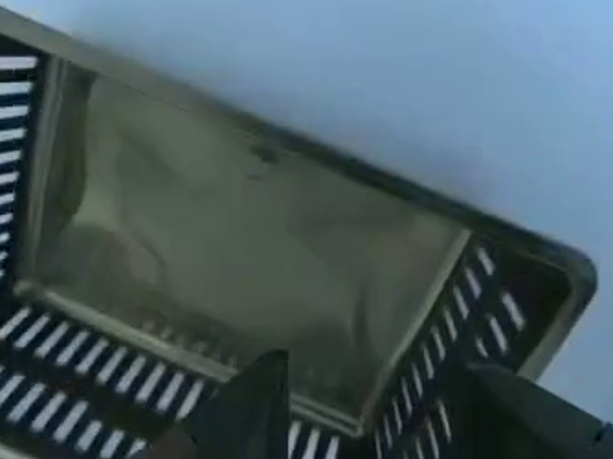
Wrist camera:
### Before grasping the basket near column 109, row 237, should you move the gripper right? Return a boolean.
false

### Would the basket near column 109, row 237 remain out ahead of the end effector after it moves 20 centimetres forward? Return a boolean.
false

